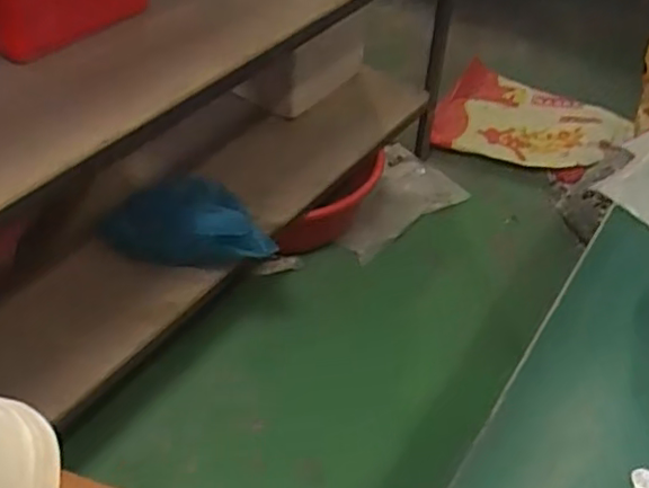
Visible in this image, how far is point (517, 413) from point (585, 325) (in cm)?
9.2

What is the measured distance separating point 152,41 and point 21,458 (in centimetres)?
83.7

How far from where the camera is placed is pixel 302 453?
3.910 feet

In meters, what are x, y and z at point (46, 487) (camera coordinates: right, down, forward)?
(-0.111, 0.097, 0.278)

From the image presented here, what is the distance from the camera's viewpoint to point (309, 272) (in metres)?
1.469

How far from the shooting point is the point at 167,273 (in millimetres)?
1175

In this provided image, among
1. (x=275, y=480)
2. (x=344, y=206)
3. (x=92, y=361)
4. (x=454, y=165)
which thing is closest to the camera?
(x=92, y=361)

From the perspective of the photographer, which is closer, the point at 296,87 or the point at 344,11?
the point at 344,11

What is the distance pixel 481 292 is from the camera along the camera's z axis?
1.459 meters

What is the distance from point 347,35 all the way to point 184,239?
54.2cm

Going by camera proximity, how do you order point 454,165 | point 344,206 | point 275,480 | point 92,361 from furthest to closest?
point 454,165 → point 344,206 → point 275,480 → point 92,361

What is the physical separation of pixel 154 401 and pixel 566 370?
863mm

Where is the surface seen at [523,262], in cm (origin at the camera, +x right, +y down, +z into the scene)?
(42.8, 3.9, 150.4)

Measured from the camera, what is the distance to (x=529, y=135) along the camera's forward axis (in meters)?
1.704

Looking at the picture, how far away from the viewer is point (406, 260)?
1.517 meters

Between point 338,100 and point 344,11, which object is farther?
point 338,100

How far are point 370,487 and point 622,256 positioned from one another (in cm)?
73.2

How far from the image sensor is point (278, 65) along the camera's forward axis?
132.9cm

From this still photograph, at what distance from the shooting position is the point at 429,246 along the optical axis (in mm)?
1550

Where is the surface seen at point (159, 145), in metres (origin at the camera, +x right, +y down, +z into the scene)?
(-0.345, -0.205, 1.451)

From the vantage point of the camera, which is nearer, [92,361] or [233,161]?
[92,361]

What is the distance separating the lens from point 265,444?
120.3cm

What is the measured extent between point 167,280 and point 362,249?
0.491m
